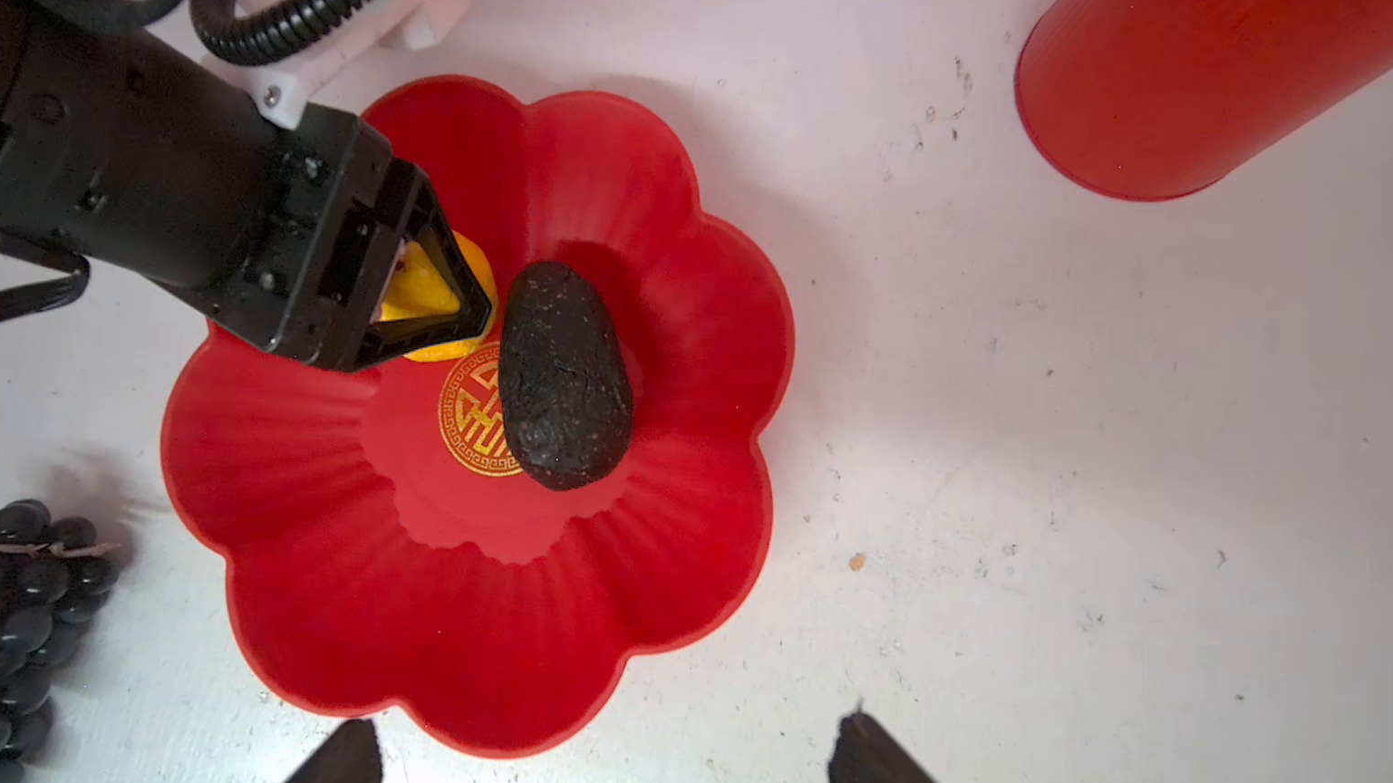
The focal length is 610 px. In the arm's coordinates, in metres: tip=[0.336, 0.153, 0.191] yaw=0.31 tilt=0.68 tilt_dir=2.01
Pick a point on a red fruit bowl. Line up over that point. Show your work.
Red fruit bowl: pixel (451, 592)
Spot straight below the gripper: (641, 629)
Error right in the image ≈ -0.084 m
Error up in the image ≈ 0.010 m
Image right, in the arm's axes = (cos(yaw), sin(yaw)) = (cos(0.31), sin(0.31)) = (0.952, 0.305)
Image up, in the arm's axes = (-sin(yaw), cos(yaw)) = (-0.305, 0.952)
Move = error right × image right + error up × image up = -0.084 × (0.952, 0.305) + 0.010 × (-0.305, 0.952) = (-0.083, -0.016) m
Target = tip + move = (0.336, 0.153) + (-0.083, -0.016) = (0.253, 0.137) m
Distance to move = √((-0.083)² + (-0.016)²) = 0.085 m
Lined up before the move (within 0.02 m)? 0.085 ≥ 0.02, so no
